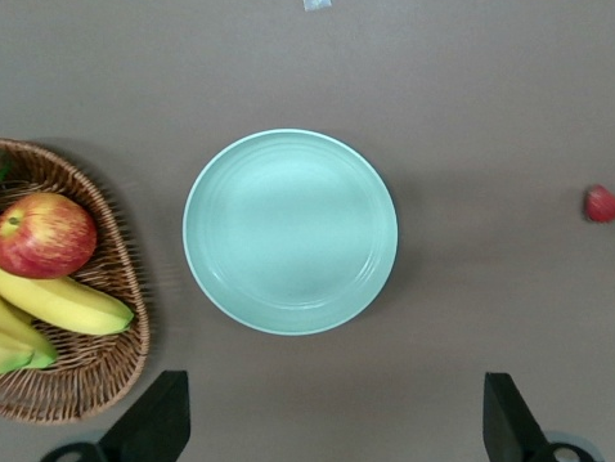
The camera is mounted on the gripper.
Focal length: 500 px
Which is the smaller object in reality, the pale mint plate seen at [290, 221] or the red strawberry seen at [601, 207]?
the red strawberry

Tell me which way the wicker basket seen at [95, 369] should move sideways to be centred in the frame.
right

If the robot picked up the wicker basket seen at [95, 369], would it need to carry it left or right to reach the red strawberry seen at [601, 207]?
right

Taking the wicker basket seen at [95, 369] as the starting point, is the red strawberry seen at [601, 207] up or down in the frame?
up

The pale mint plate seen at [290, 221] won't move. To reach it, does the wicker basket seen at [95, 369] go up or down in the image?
up

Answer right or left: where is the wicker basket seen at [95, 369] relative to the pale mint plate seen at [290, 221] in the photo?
left

